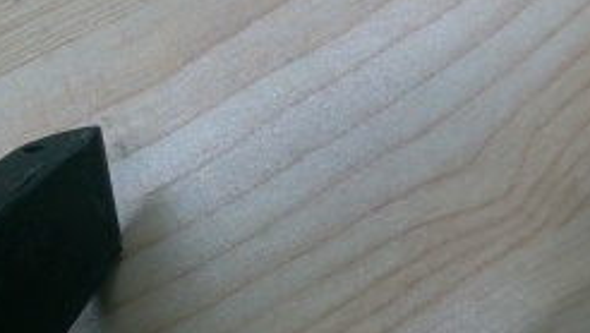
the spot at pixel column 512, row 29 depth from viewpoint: 11.2 cm.
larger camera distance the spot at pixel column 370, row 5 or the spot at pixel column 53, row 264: The spot at pixel column 370, row 5.
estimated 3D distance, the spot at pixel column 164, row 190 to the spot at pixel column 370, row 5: 6.0 cm.
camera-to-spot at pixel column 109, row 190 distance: 8.6 cm.
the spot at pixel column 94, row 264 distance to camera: 8.2 cm.
